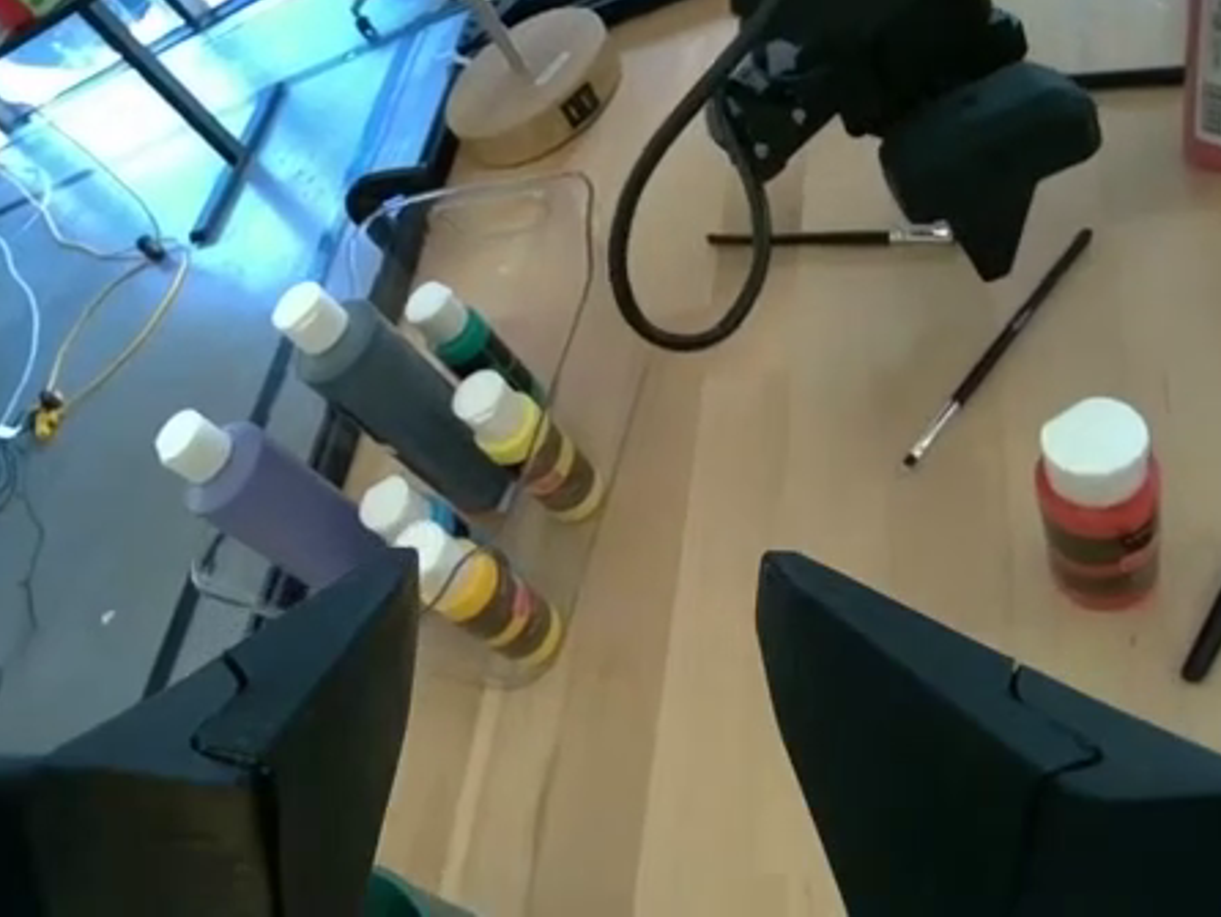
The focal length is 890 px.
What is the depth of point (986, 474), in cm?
37.0
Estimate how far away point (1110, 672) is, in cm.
31.1
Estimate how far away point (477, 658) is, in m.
0.441
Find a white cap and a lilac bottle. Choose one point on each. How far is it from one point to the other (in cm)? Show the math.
White cap: pixel (1093, 436), depth ≈ 25.9 cm
Lilac bottle: pixel (266, 502), depth ≈ 41.0 cm
Difference across the image ≈ 28.5 cm
Depth difference = 41.0 - 25.9 = 15.1 cm
Straight-line distance = √(difference across the image² + depth difference²) = √(28.5² + 15.1²) = 32.3 cm
